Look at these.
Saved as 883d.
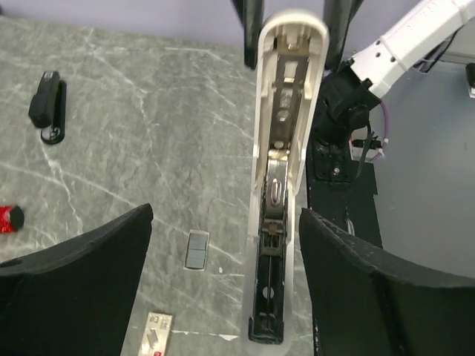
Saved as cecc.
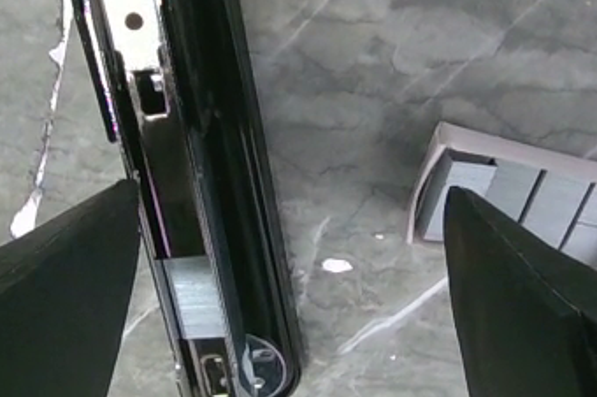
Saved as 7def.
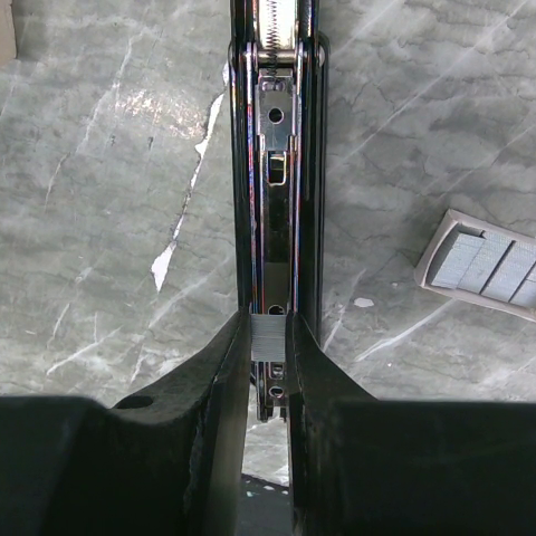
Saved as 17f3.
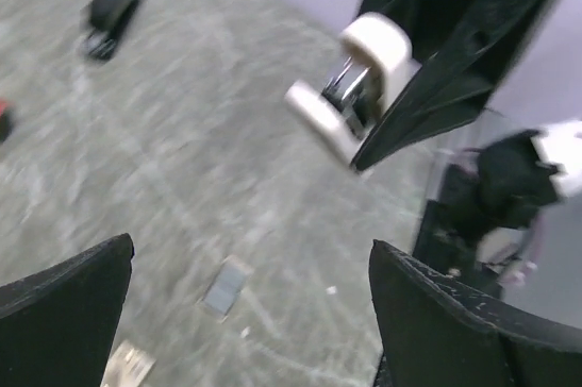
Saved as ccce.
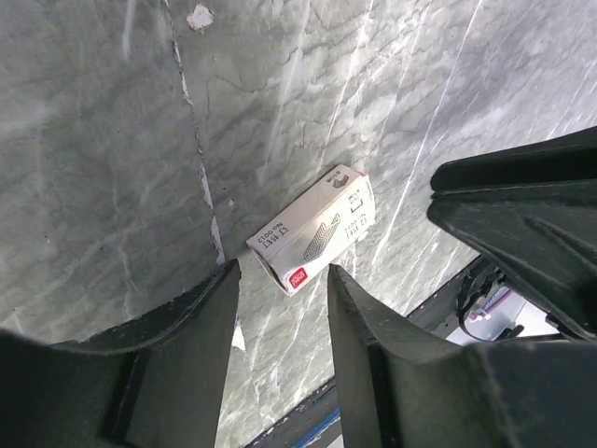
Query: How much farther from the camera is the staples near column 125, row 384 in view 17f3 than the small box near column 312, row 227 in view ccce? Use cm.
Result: 17.0 centimeters
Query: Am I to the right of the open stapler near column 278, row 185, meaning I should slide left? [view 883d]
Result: nope
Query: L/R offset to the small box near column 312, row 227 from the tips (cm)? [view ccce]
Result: 1.2 centimeters right
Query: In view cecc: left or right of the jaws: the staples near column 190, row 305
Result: left
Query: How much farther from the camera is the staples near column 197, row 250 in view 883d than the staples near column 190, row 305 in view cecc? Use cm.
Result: 26.4 centimeters
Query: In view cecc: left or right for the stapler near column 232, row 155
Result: left
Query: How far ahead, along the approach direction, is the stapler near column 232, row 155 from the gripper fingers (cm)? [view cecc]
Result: 1.7 centimeters
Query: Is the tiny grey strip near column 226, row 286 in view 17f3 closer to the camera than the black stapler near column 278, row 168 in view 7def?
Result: nope
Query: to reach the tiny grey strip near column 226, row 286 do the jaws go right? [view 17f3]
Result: nope
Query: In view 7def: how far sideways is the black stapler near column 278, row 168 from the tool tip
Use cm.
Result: 0.3 centimeters right
